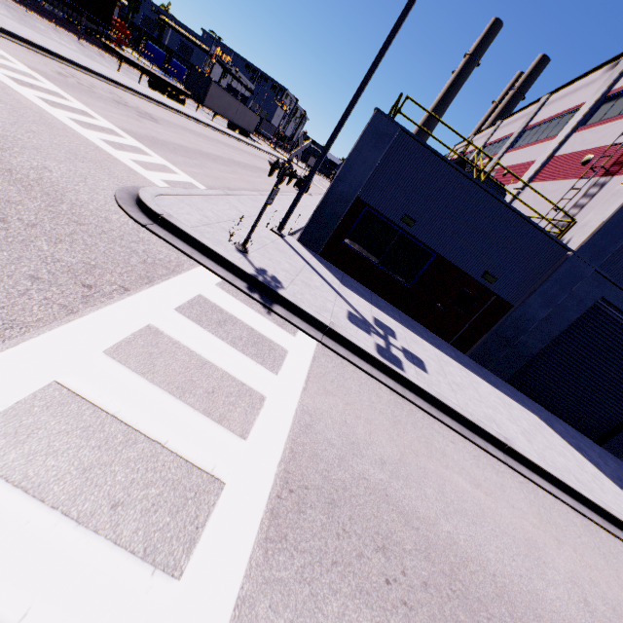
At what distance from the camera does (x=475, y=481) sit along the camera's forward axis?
566 centimetres

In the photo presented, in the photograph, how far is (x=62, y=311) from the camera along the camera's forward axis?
3.58 meters

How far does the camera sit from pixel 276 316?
254 inches

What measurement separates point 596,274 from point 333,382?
10906 mm

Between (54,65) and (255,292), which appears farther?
(54,65)

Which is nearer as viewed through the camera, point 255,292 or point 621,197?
point 255,292

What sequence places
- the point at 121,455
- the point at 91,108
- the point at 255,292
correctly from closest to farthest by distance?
the point at 121,455
the point at 255,292
the point at 91,108

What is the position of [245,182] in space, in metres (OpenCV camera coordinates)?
(-3.59, -7.05, 17.02)

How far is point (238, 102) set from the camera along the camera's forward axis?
39.7 meters

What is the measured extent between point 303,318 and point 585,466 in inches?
383

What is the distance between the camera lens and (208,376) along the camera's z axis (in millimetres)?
4047

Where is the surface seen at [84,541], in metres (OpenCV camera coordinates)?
(-1.57, 1.59, 2.15)

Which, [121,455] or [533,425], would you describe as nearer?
[121,455]

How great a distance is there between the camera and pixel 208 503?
9.20ft

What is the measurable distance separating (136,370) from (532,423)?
36.9ft

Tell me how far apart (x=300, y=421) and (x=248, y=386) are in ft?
2.84

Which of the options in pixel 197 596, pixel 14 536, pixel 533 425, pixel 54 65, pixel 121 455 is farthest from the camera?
pixel 54 65

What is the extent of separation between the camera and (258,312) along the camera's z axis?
614cm

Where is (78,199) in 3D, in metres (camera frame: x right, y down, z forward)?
(-4.31, -2.08, 5.75)

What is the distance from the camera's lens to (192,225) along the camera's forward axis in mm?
7098

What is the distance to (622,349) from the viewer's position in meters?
11.7

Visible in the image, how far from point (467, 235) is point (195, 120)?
26.4 meters

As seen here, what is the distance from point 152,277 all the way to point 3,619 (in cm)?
414
